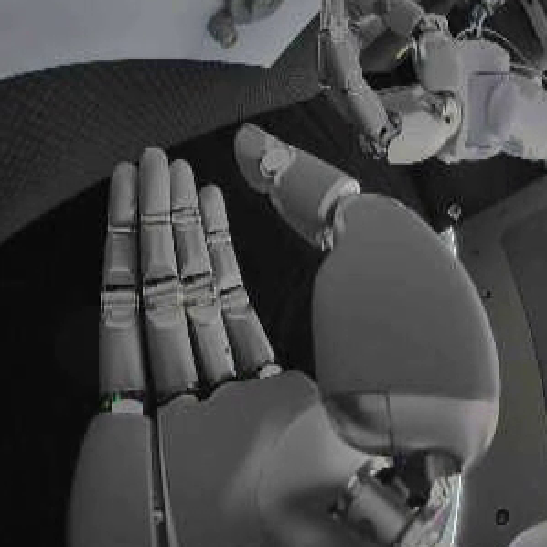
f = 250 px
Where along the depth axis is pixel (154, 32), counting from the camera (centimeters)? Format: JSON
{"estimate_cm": 11.9}

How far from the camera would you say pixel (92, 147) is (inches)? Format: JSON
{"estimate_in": 6.7}

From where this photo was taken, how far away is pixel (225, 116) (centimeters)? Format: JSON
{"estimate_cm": 34.6}

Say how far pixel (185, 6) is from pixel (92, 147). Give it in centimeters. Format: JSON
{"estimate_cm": 12.7}

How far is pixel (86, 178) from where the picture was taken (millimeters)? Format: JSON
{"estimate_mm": 196}

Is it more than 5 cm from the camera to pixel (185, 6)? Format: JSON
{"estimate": true}

